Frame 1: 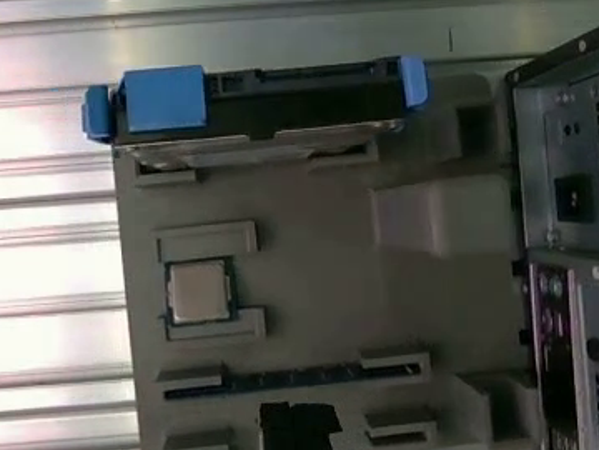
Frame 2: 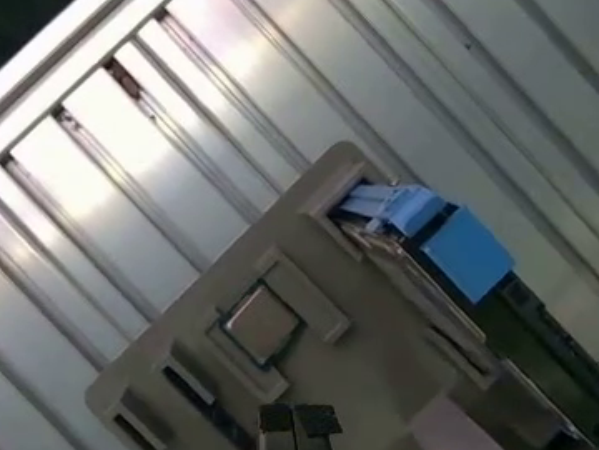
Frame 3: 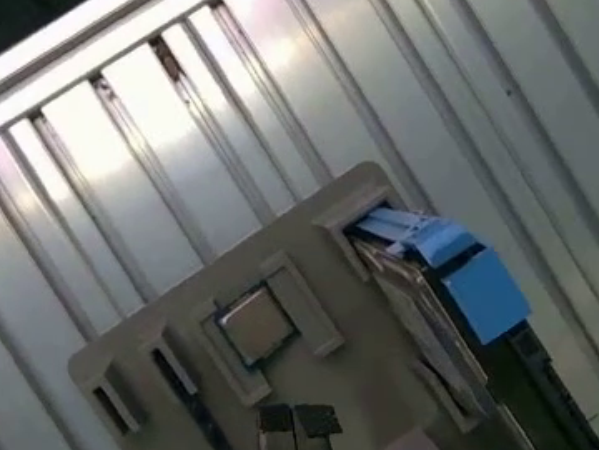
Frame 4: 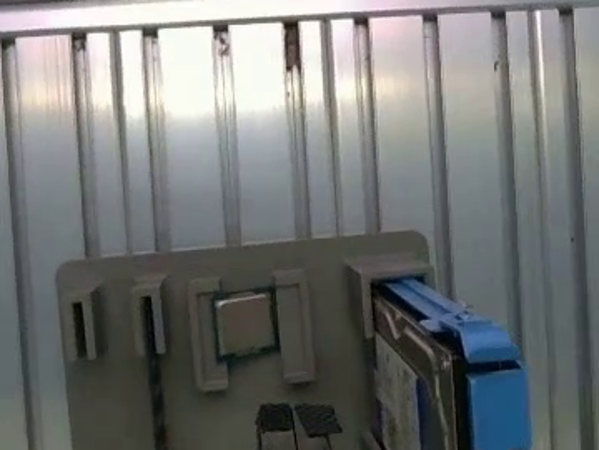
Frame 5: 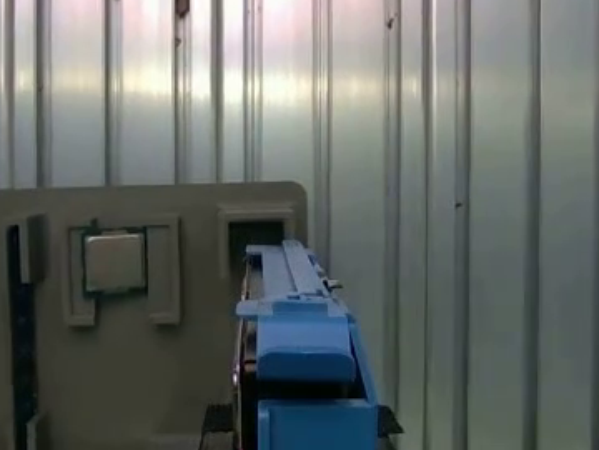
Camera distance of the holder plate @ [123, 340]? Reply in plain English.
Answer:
Estimated at 37.0 centimeters.
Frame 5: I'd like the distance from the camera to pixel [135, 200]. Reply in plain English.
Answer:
Roughly 36.4 centimeters from the viewpoint.
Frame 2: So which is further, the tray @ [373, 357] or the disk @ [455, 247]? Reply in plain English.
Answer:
The tray sits farther back.
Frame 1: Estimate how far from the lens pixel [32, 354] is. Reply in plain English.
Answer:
About 36.9 centimeters from the camera.
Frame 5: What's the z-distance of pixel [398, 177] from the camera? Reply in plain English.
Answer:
Roughly 38.2 centimeters from the viewpoint.
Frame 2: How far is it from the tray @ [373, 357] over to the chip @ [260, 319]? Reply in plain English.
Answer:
I get 6.9 centimeters.
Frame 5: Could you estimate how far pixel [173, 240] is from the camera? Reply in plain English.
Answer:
36.0 centimeters or so.
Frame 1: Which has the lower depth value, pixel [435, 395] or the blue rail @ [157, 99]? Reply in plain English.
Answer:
the blue rail @ [157, 99]
